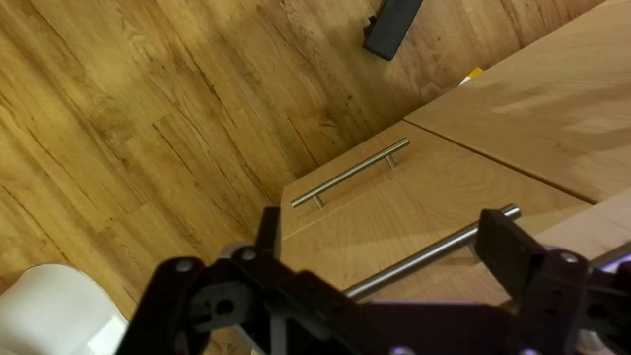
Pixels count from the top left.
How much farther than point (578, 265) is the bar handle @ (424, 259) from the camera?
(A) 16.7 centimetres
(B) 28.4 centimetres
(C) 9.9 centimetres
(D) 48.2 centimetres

(A)

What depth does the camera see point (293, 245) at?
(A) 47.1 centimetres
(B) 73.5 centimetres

(A)

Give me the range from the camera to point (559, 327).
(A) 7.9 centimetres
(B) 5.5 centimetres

(A)

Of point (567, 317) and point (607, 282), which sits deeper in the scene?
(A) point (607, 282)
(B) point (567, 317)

(A)

